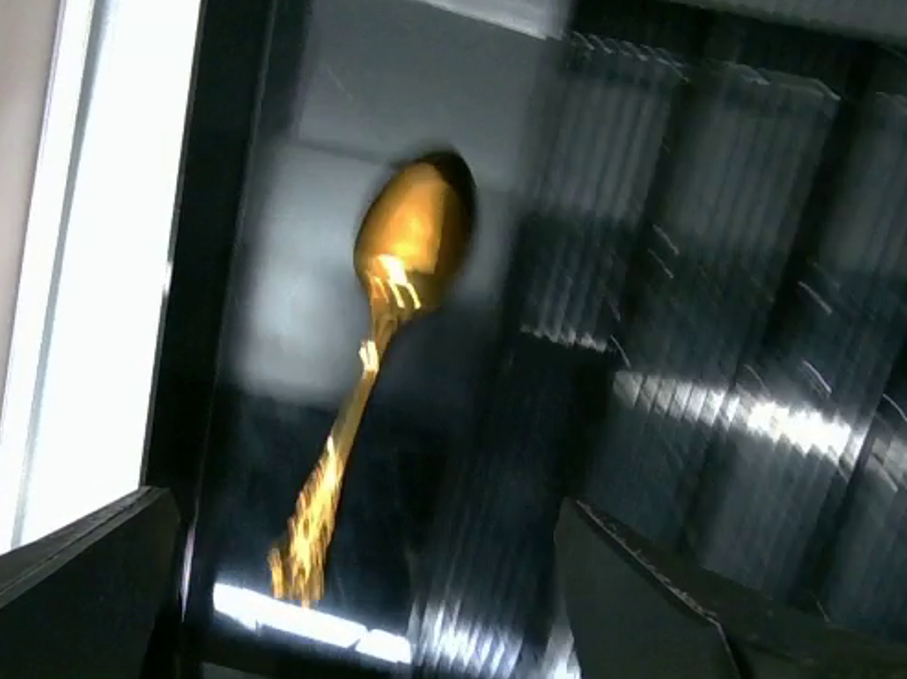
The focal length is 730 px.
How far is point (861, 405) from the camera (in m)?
0.23
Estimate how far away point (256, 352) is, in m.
0.24
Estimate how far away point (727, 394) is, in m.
0.23
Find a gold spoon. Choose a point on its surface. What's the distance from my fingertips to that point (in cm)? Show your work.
Where the fingertips would meet: pixel (360, 511), depth ≈ 14.9 cm
Gold spoon: pixel (416, 229), depth ≈ 22.6 cm
Forward = object depth − fingertip depth = 22.6 − 14.9 = 7.7 cm
Right of the fingertips ≈ 1.4 cm
Down from the fingertips ≈ -7.9 cm
Distance = √(forward² + right² + down²) = √(7.7² + 1.4² + (-7.9)²) = 11.1 cm
